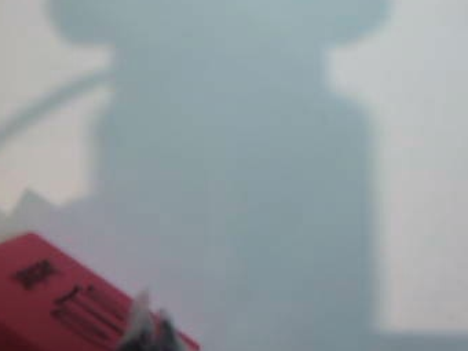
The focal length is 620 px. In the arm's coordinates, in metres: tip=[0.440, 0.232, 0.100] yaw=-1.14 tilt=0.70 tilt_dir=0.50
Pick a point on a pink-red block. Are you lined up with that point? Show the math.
Pink-red block: pixel (25, 311)
Going straight down, the gripper lands at: (192, 276)
Gap right in the image ≈ -0.025 m
Gap up in the image ≈ 0.000 m
Image right, in the arm's axes = (cos(yaw), sin(yaw)) = (cos(-1.14), sin(-1.14)) = (0.418, -0.909)
Image up, in the arm's axes = (-sin(yaw), cos(yaw)) = (0.909, 0.418)
Move = gap right × image right + gap up × image up = -0.025 × (0.418, -0.909) + 0.000 × (0.909, 0.418) = (-0.010, 0.023) m
New position = tip + move = (0.440, 0.232) + (-0.010, 0.023) = (0.430, 0.255) m
Distance to move = √((-0.010)² + 0.023²) = 0.025 m
Lined up (within 0.02 m)? 0.025 ≥ 0.02, so no
